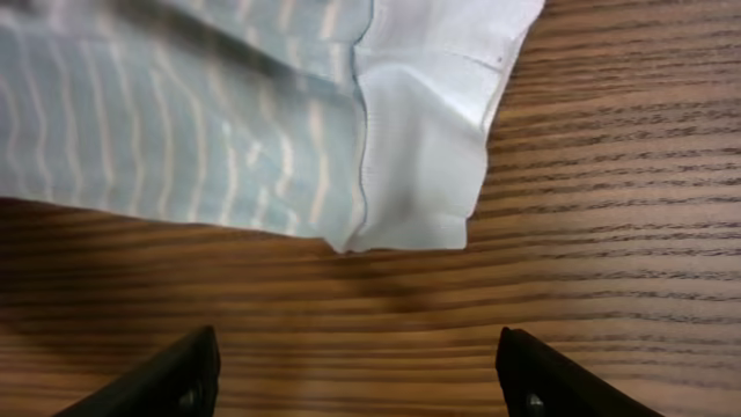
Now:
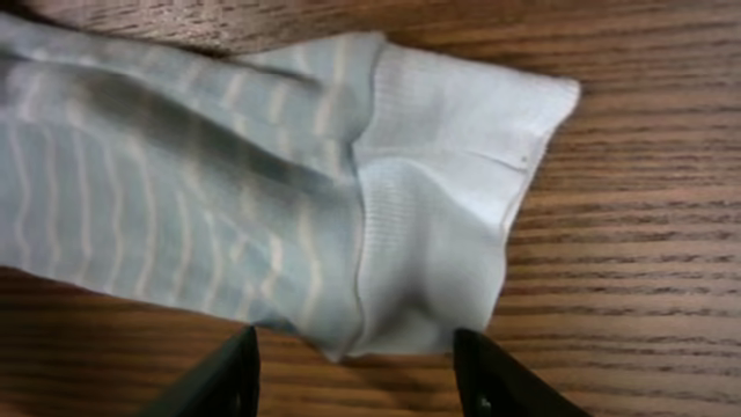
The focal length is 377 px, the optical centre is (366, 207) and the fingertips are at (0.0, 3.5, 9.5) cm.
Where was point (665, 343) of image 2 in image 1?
[601, 232]
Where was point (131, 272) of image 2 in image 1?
[152, 194]
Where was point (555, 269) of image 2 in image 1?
[512, 175]
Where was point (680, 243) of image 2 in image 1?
[609, 145]
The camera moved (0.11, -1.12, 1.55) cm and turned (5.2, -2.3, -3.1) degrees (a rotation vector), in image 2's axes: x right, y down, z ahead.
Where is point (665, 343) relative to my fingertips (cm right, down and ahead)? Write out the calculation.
Match in image 1: (601, 232)
Lens distortion: small
With the camera's turn undone = (601, 232) rotated by (-5.2, 2.3, 3.1) degrees = (623, 281)
Parallax in y = 281 − 343 = -62 px
Pixels from centre = 281 − 207 = 74 px
Depth = (focal length × move down − pixels from centre × move ahead) ÷ parallax = (377 × (-1.12) − 74 × 1.55) ÷ (-62) = (-422.24 − 114.7) ÷ (-62) = -536.94 ÷ (-62) = 8.7 cm
Right of the camera = (x − centre x) × depth ÷ focal length = (665 − 366) × 8.7 ÷ 377 = 6.9 cm
Down from the camera = (y − centre y) × depth ÷ focal length = (343 − 207) × 8.7 ÷ 377 = 3.1 cm
Offset = (right, down, depth) − fingertips = (6.9, 3.1, 8.7) − (0.0, 3.5, 9.5) = (6.9, -0.4, -0.8) cm
Between the fingers? no
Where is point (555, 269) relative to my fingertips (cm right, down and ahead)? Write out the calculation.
Match in image 1: (512, 175)
Lens distortion: small
With the camera's turn undone = (512, 175) rotated by (-5.2, 2.3, 3.1) degrees = (530, 217)
Parallax in y = 217 − 269 = -52 px
Pixels from centre = 217 − 207 = 10 px
Depth = (focal length × move down − pixels from centre × move ahead) ÷ parallax = (377 × (-1.12) − 10 × 1.55) ÷ (-52) = (-422.24 − 15.5) ÷ (-52) = -437.74 ÷ (-52) = 8.4 cm
Right of the camera = (x − centre x) × depth ÷ focal length = (555 − 366) × 8.4 ÷ 377 = 4.2 cm
Down from the camera = (y − centre y) × depth ÷ focal length = (269 − 207) × 8.4 ÷ 377 = 1.4 cm
Offset = (right, down, depth) − fingertips = (4.2, 1.4, 8.4) − (0.0, 3.5, 9.5) = (4.2, -2.1, -1.1) cm
Between the fingers? no
